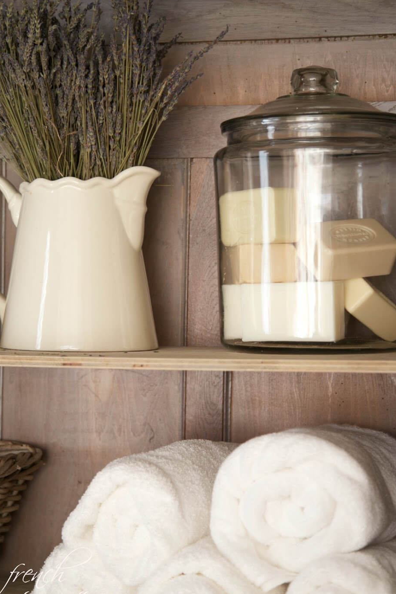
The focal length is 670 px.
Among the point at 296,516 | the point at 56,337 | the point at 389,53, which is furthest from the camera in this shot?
the point at 389,53

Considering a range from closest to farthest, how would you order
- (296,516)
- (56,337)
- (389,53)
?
(296,516) → (56,337) → (389,53)

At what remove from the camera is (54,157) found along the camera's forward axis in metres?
0.84

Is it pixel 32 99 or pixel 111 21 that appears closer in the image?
pixel 32 99

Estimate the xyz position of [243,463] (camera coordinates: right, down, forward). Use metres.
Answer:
(0.05, 0.17, 0.69)

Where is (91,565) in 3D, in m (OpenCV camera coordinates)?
(-0.12, 0.30, 0.74)

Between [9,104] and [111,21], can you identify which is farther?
[111,21]

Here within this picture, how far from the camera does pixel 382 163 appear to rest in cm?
84

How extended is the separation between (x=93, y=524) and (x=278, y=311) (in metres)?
0.32

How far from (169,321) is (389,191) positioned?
364 mm

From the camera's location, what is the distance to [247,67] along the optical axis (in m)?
1.00

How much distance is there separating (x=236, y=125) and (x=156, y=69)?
0.43 ft

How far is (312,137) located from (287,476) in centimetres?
40

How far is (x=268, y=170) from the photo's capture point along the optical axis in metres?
0.83

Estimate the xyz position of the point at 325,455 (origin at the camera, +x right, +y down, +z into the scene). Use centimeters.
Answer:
(12, 15, 65)

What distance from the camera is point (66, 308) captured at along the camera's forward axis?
801 millimetres

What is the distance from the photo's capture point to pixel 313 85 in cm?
86

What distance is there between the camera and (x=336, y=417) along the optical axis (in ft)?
3.14

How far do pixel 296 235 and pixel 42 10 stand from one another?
43 cm

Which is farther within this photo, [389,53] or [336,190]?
[389,53]

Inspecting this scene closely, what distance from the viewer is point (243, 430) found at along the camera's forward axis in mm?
973

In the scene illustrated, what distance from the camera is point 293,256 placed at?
775 mm

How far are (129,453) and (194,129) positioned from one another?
49 centimetres
